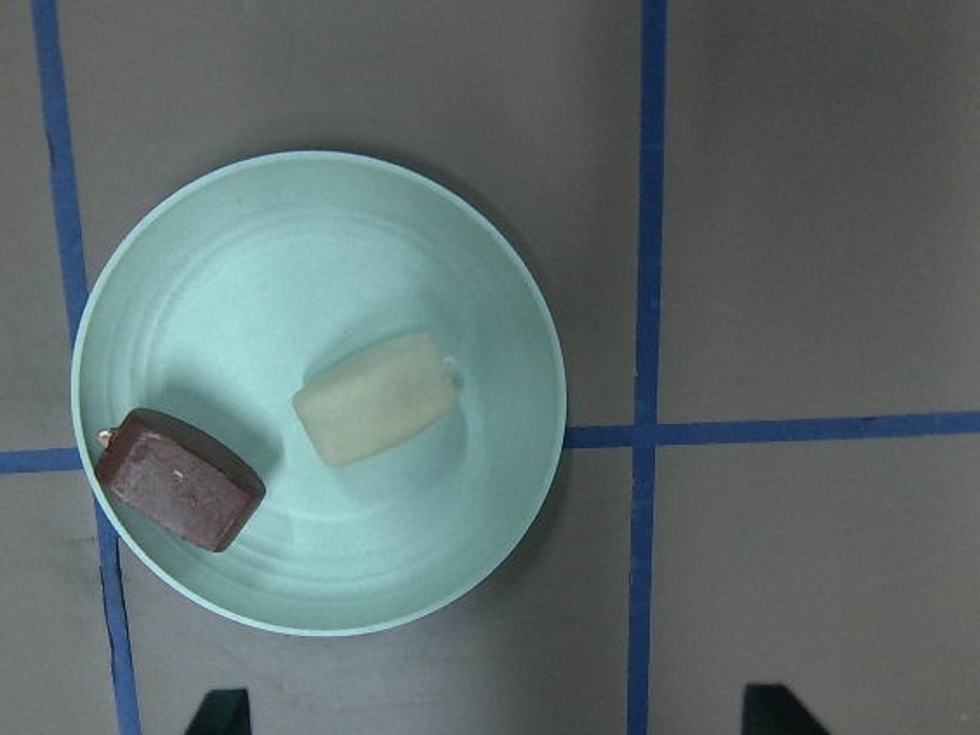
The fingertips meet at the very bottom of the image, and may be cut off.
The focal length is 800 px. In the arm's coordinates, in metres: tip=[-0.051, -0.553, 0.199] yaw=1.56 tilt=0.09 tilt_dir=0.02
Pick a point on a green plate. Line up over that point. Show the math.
Green plate: pixel (287, 261)
Spot straight below the gripper: (455, 458)
Offset right in the picture ≈ -0.070 m
Offset up in the picture ≈ 0.086 m
Picture right, in the arm's axes = (cos(yaw), sin(yaw)) = (cos(1.56), sin(1.56)) = (0.011, 1.000)
Picture up, in the arm's axes = (-sin(yaw), cos(yaw)) = (-1.000, 0.011)
Move = offset right × picture right + offset up × picture up = -0.070 × (0.011, 1.000) + 0.086 × (-1.000, 0.011) = (-0.087, -0.069) m
New position = tip + move = (-0.051, -0.553) + (-0.087, -0.069) = (-0.138, -0.622) m
Distance to move = √((-0.087)² + (-0.069)²) = 0.111 m
Lined up to begin with (within 0.02 m)? 0.111 ≥ 0.02, so no
